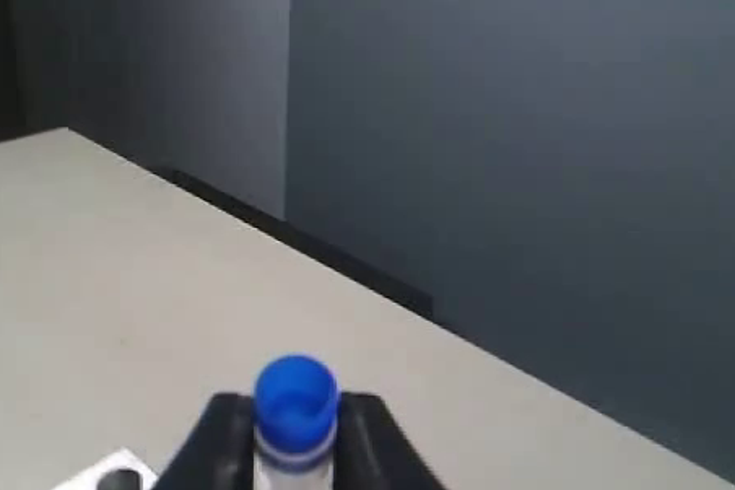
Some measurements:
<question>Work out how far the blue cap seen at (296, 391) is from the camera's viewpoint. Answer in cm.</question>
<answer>around 11.1 cm</answer>
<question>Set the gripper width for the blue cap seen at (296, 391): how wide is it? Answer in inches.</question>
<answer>around 0.4 in</answer>
